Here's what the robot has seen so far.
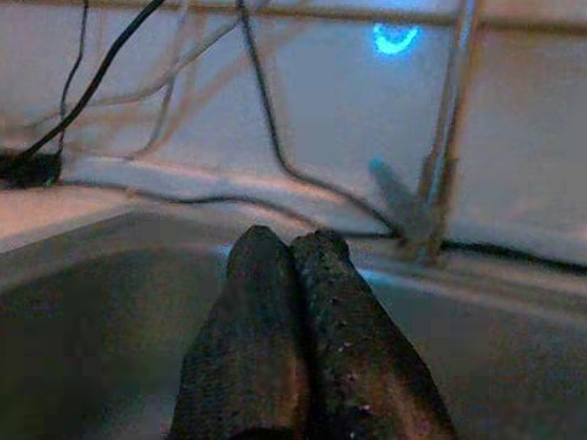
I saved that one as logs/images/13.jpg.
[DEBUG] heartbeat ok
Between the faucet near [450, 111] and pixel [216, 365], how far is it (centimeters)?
36.6 centimeters
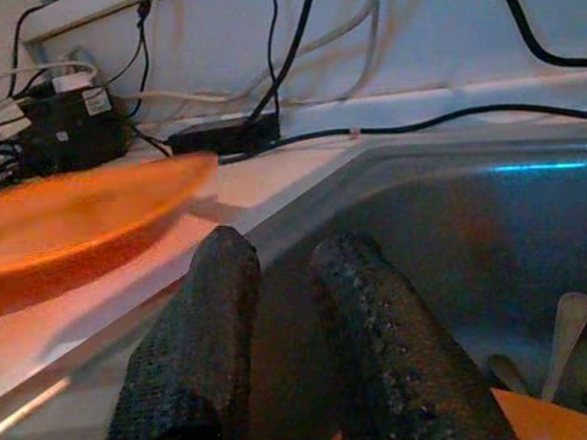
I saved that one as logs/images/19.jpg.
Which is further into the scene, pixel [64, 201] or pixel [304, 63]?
pixel [304, 63]
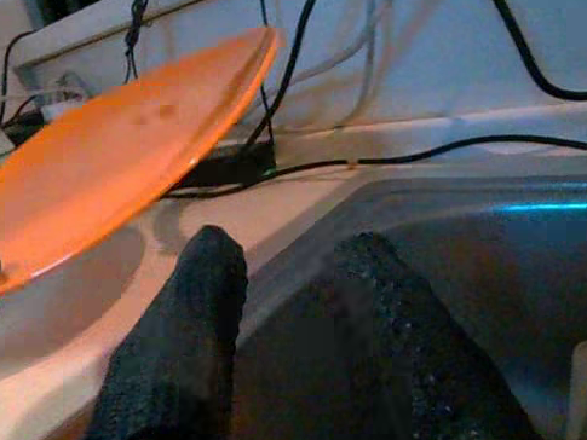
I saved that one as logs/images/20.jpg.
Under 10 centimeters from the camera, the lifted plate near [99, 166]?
no
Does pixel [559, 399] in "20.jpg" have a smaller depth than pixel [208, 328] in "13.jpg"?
no
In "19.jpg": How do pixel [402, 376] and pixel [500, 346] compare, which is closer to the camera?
pixel [402, 376]
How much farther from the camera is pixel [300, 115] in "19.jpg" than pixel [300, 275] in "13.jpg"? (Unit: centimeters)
46.9 centimeters
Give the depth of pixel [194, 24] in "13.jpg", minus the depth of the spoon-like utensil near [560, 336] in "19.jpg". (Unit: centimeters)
9.4 centimeters
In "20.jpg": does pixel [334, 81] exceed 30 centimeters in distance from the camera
yes
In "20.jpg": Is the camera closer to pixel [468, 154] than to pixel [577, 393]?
no
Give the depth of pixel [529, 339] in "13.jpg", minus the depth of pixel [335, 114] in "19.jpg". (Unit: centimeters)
-16.4 centimeters
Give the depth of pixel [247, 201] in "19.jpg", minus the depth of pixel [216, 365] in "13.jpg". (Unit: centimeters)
34.9 centimeters
